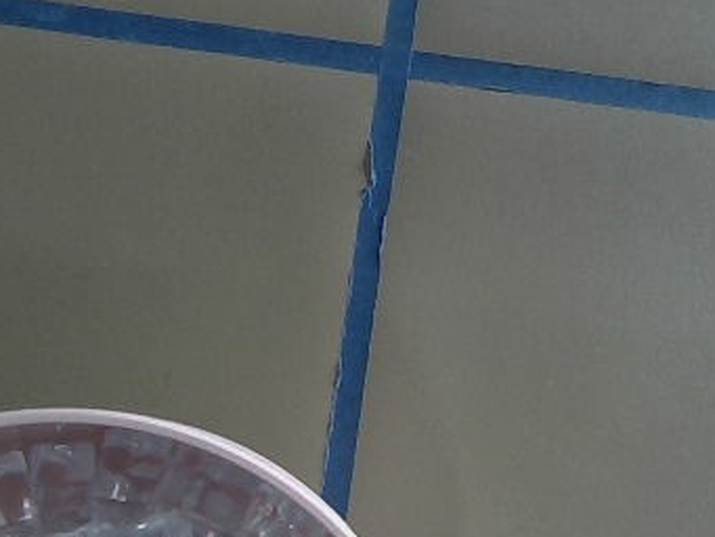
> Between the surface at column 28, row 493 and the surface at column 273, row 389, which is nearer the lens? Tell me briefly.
Closer: the surface at column 28, row 493
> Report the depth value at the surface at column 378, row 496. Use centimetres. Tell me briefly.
Somewhere near 34.1 cm.
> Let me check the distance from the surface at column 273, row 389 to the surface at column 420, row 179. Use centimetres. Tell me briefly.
Around 9.0 cm.
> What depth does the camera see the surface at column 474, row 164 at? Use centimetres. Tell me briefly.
Roughly 33.8 cm.
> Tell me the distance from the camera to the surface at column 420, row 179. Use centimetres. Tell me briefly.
It's 33.9 cm away.
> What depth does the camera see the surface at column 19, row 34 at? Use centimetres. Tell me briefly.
It's 34.4 cm away.
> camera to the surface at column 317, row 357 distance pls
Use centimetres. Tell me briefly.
Roughly 34.1 cm.
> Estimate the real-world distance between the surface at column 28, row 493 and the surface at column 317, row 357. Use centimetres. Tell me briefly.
My estimate is 10.3 cm.
